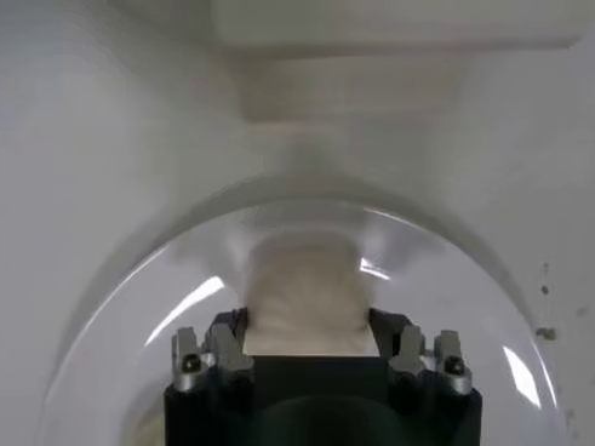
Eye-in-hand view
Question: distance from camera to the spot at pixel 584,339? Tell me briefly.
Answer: 287 millimeters, roughly.

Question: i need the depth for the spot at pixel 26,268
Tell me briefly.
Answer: 248 millimeters from the camera.

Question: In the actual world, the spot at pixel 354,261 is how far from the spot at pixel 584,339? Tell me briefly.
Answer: Roughly 181 millimeters in a straight line.

